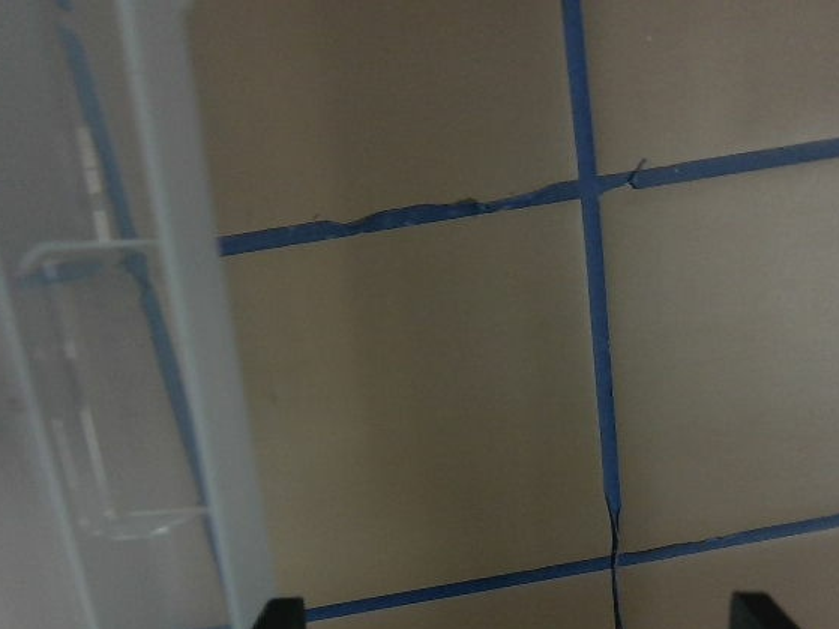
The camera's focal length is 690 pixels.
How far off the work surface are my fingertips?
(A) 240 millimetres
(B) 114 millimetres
A
